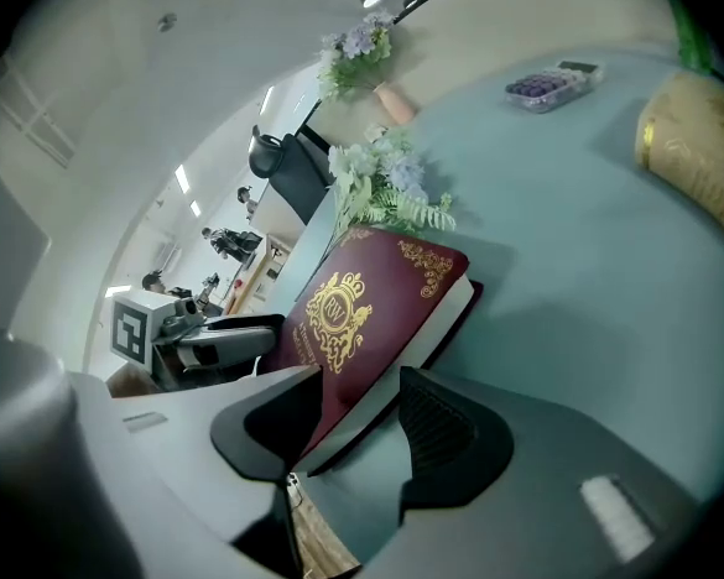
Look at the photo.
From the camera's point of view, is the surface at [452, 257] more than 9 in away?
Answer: no
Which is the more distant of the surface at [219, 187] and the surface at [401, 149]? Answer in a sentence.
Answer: Ranking the surface at [219, 187] and the surface at [401, 149] by depth, the farther comes out as the surface at [219, 187].
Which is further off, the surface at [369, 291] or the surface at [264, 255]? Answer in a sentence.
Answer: For the surface at [369, 291] versus the surface at [264, 255], the deeper object is the surface at [264, 255].
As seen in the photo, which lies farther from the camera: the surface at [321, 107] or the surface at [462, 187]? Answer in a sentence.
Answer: Comparing how far the surface at [321, 107] and the surface at [462, 187] are from the camera, the farther is the surface at [321, 107].
